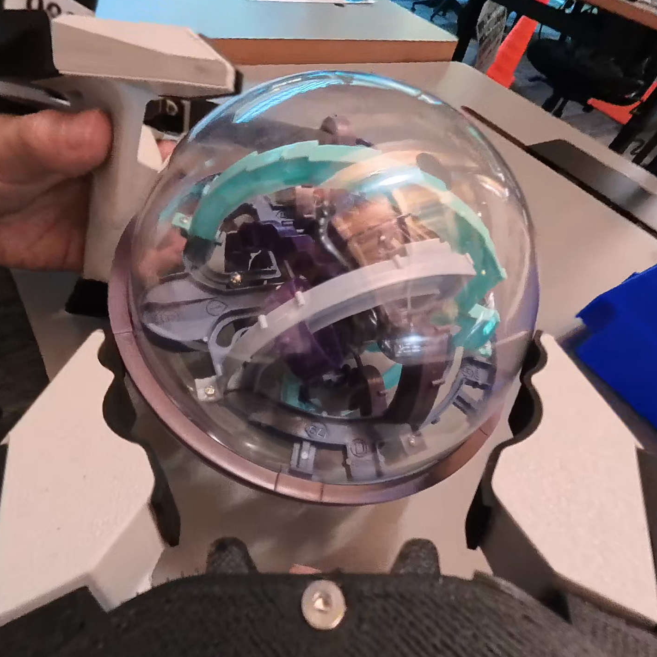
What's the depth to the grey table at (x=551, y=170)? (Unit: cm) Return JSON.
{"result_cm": 49.9}
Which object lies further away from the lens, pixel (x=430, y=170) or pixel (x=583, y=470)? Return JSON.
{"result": "pixel (x=430, y=170)"}
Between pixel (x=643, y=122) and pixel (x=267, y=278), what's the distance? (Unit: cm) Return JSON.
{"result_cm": 216.2}
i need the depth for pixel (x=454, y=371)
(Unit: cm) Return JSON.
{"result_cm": 10.7}
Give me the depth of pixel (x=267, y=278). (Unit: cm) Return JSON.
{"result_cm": 10.3}
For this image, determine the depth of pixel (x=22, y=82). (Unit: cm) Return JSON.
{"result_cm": 13.7}
